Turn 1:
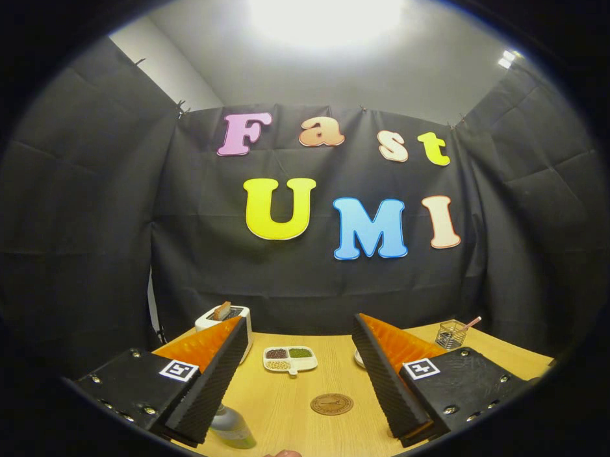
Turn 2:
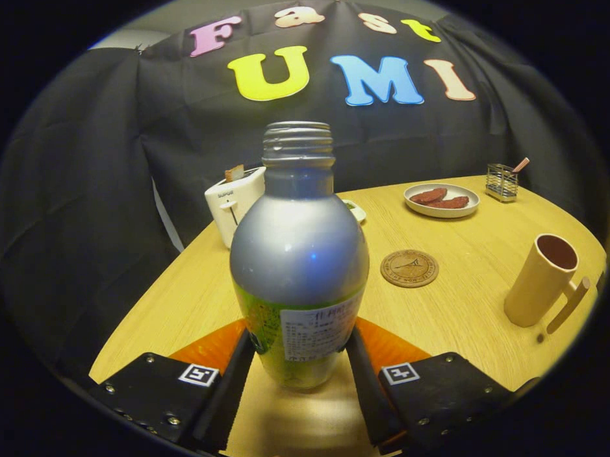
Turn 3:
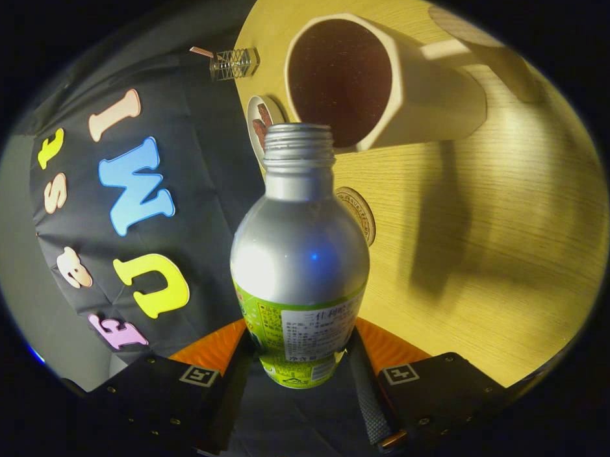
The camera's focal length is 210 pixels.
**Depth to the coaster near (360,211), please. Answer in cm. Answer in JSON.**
{"estimate_cm": 30.7}

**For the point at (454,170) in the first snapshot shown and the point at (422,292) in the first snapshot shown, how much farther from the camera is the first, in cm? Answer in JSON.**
{"estimate_cm": 14.1}

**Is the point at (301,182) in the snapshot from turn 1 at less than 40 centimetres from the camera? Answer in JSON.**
{"estimate": false}

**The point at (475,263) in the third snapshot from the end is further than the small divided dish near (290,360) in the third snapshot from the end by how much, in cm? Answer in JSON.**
{"estimate_cm": 31.9}

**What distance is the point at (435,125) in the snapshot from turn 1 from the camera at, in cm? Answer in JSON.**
{"estimate_cm": 106.1}

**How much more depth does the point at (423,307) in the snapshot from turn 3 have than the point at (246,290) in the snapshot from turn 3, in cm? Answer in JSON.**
{"estimate_cm": 16.5}

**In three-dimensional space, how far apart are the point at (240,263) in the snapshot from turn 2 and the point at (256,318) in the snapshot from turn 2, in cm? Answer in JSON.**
{"estimate_cm": 3.1}

